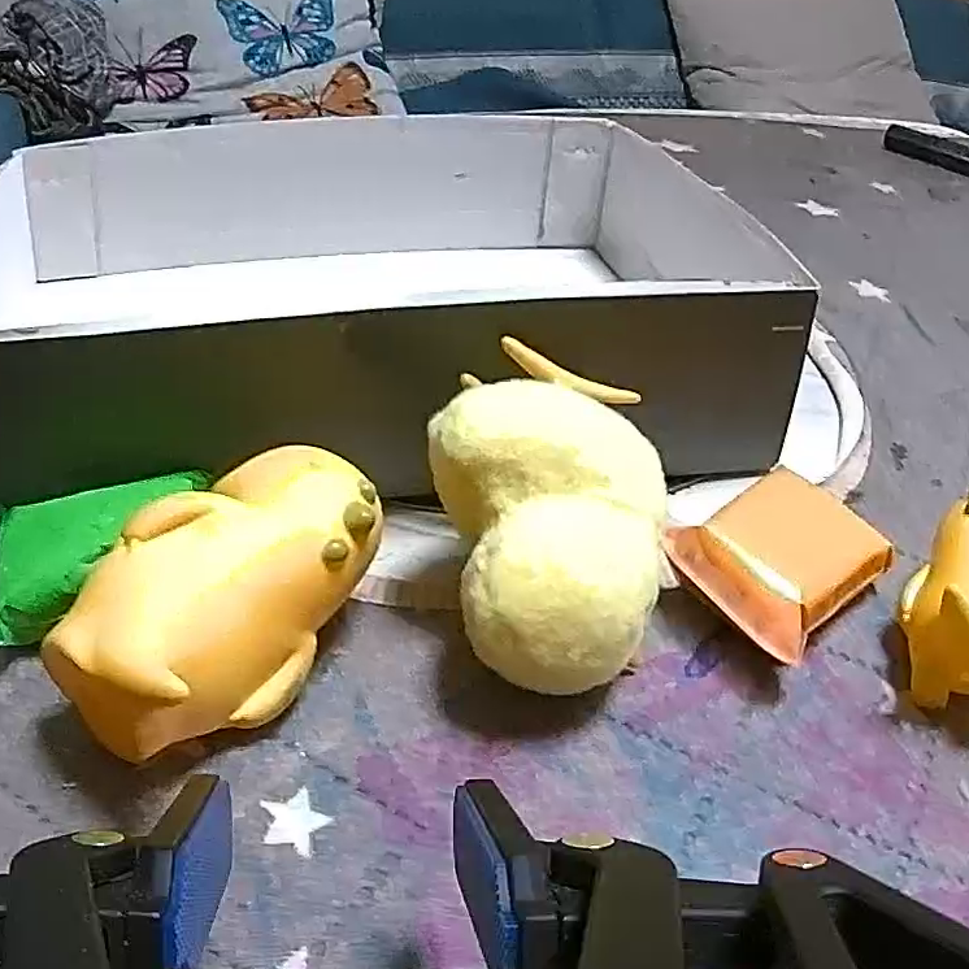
> Would a hand coming straight in from the left edge of the frame pass the green packet seen at <25, 564>'s horizontal position before reaching the yellow chick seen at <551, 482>'s?
yes
> If the aim is to nudge the yellow chick so it ends up further from the yellow toy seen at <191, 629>, should the gripper contact the yellow chick on its left or right side from the camera's perspective?
left
> To pan the camera from the yellow toy toward the green packet seen at <25, 564>, which way should it turn, left or right?
left
